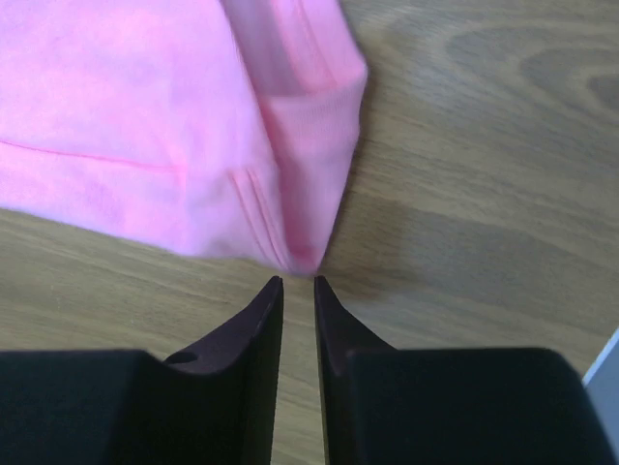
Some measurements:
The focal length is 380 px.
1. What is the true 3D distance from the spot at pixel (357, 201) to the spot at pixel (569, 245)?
Approximately 8.5 cm.
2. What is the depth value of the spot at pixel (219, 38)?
Its depth is about 13.0 cm.
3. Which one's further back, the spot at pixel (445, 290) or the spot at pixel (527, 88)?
I think the spot at pixel (445, 290).
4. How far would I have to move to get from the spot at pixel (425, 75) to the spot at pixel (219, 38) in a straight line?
The distance is about 7.3 cm.
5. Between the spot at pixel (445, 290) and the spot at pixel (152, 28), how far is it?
I get 15.0 cm.
